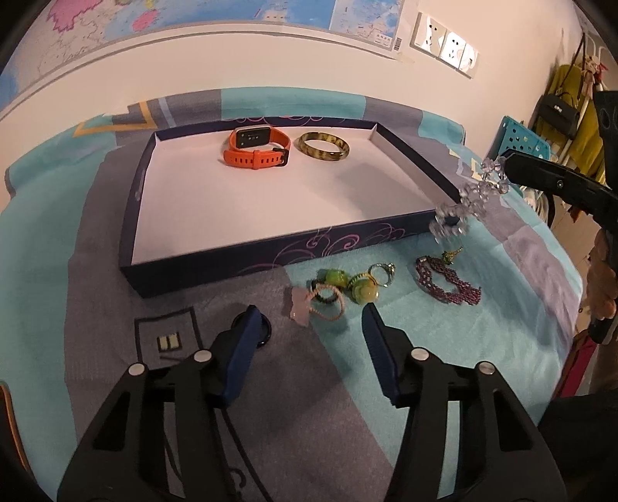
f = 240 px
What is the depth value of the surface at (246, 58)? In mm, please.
255 millimeters
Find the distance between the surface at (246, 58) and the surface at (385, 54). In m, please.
0.256 meters
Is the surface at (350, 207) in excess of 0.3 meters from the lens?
no
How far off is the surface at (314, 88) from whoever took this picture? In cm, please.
33.6 centimeters
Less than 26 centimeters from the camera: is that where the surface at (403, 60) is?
no
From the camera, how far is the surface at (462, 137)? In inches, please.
20.4 inches
